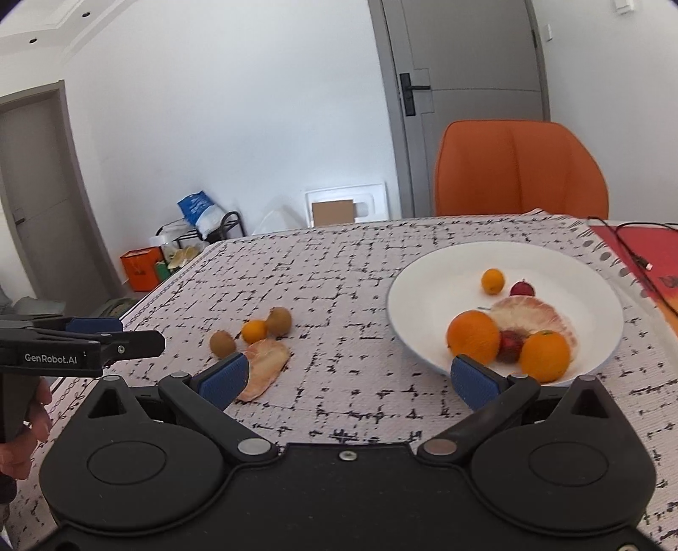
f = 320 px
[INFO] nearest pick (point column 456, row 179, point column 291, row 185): point column 456, row 179
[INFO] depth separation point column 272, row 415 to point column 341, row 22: 3.4 ft
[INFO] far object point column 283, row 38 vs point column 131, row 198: point column 131, row 198
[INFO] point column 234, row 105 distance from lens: 5.2 ft
